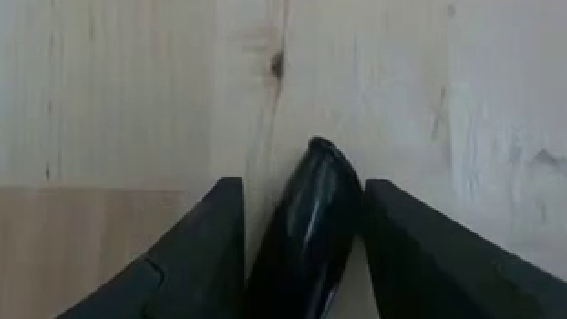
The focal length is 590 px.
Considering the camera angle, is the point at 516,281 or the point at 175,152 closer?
the point at 516,281

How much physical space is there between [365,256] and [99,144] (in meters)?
0.051

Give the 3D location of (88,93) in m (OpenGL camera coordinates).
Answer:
(-0.036, 0.012, -0.105)

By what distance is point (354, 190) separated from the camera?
10.3 centimetres

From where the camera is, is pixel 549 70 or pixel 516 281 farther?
pixel 549 70

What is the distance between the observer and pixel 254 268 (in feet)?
0.329

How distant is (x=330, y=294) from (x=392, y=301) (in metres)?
0.012

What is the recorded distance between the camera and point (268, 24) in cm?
10.8

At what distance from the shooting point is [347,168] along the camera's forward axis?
0.103m

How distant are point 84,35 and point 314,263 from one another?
0.191ft

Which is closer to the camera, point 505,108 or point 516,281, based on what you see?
point 516,281

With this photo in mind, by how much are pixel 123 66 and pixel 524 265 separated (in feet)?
0.239

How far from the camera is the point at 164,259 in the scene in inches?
2.94

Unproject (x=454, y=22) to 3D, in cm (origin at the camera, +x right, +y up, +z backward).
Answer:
(3.2, 2.6, -11.1)

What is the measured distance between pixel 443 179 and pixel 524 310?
0.150 feet

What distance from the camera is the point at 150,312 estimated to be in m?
0.062

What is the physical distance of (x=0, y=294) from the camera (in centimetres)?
10.2

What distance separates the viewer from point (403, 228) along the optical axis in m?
0.087

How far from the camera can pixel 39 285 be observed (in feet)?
0.336

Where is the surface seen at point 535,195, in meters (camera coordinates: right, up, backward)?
(0.044, -0.006, -0.109)

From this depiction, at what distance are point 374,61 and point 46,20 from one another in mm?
62
